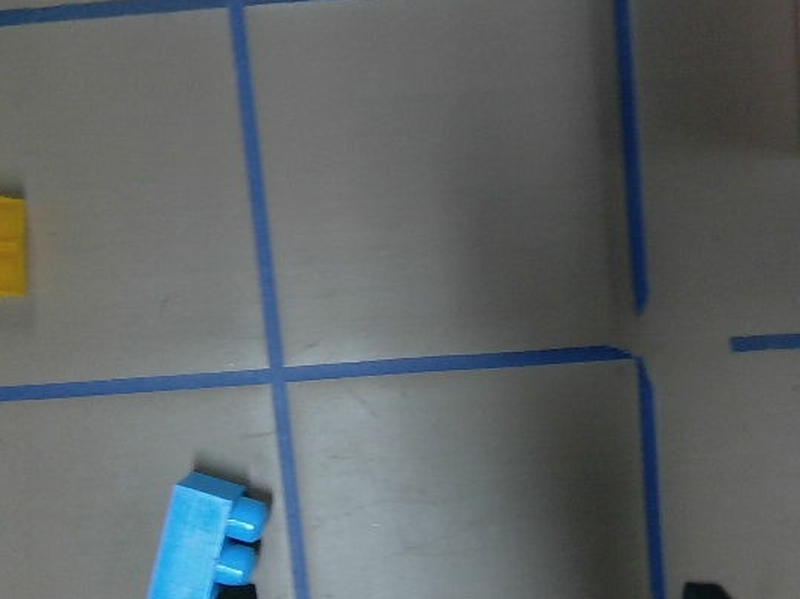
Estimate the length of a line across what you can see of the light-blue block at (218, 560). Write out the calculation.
Physical size ≈ 5.9 cm
Edges: (160, 544), (251, 569)
Apparent size = sqrt((251 - 160)^2 + (569 - 544)^2) = 94 px
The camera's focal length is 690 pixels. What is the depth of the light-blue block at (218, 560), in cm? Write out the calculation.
Depth = focal length * physical size / apparent size = 690 * 5.9 / 94 = 43.3 cm
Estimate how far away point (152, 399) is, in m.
0.462
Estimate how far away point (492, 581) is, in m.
0.471
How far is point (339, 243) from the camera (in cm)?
44.9
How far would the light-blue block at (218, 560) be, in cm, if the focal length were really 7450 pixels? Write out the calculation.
Depth = focal length * physical size / apparent size = 7450 * 5.9 / 94 = 467.6 cm
